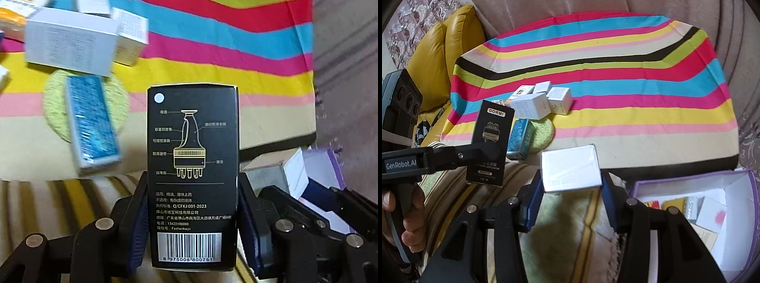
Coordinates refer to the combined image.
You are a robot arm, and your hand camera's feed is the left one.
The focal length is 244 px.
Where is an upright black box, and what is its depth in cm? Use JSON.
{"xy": [193, 177], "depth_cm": 9.5}
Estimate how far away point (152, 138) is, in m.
0.097
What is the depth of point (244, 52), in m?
0.414
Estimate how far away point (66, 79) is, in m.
0.159
